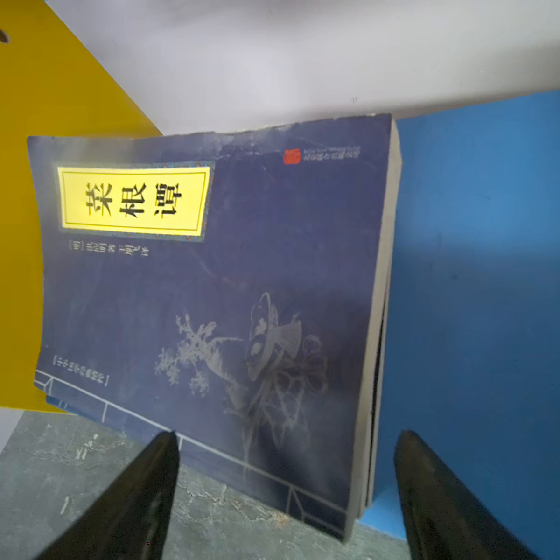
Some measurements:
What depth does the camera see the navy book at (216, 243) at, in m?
0.138 m
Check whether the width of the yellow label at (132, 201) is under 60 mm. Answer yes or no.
yes
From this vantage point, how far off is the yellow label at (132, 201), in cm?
16.2 cm
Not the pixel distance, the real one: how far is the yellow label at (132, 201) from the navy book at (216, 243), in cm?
5.9 cm
